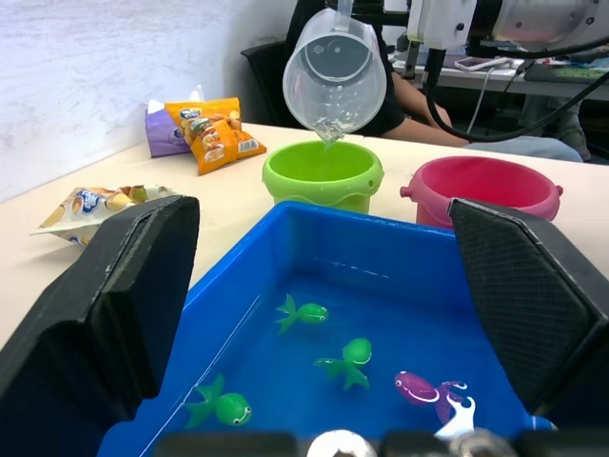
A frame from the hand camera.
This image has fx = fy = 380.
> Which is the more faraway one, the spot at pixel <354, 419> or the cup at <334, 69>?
cup at <334, 69>
